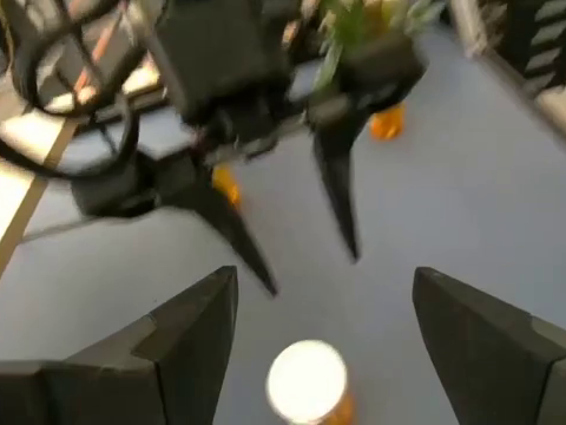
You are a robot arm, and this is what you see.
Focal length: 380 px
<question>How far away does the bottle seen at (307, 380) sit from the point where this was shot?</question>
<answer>I'd estimate 8.6 inches.</answer>
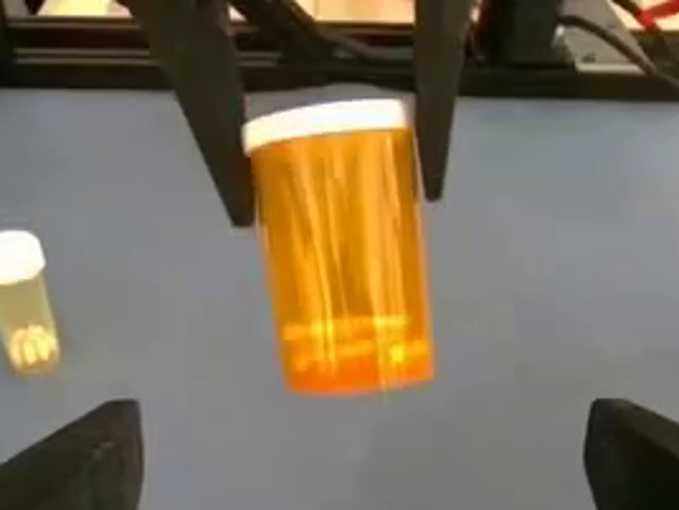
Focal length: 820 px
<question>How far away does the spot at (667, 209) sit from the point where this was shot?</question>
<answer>I'd estimate 18.5 inches.</answer>
